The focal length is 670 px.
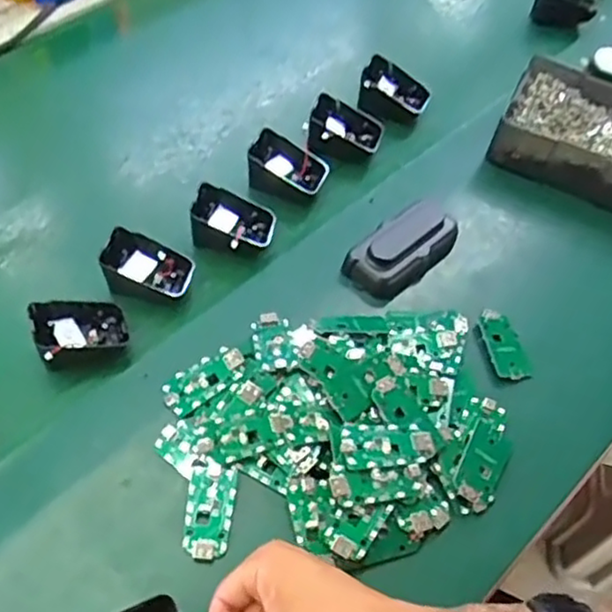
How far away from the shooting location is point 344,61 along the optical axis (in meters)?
0.80

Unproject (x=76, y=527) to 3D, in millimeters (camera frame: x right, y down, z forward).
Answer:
(-151, 146, 415)

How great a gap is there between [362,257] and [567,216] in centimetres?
23.8

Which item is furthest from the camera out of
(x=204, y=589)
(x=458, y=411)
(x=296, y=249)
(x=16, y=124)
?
(x=16, y=124)

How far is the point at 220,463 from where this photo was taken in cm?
44.7

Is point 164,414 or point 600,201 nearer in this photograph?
point 164,414

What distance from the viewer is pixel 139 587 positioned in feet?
1.29

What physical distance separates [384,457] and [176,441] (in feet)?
0.48

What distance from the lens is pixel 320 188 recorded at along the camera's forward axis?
640mm

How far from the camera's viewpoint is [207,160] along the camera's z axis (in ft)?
2.21

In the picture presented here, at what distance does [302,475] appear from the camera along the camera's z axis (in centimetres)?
44.4

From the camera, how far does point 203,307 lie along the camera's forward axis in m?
0.55

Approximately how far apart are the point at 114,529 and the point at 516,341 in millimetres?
346

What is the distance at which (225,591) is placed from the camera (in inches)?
14.38

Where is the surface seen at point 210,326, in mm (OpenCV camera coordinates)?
(-76, 19, 531)

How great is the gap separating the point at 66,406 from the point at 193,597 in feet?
0.57

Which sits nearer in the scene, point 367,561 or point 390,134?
point 367,561

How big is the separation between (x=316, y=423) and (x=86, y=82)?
0.52m

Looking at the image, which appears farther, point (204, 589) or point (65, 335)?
point (65, 335)

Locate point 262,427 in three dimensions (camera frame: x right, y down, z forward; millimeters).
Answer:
(-30, 86, 456)

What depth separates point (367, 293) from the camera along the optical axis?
1.856ft

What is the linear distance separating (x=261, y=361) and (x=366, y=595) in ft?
0.65

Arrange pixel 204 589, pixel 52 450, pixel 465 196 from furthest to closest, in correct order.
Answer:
pixel 465 196
pixel 52 450
pixel 204 589
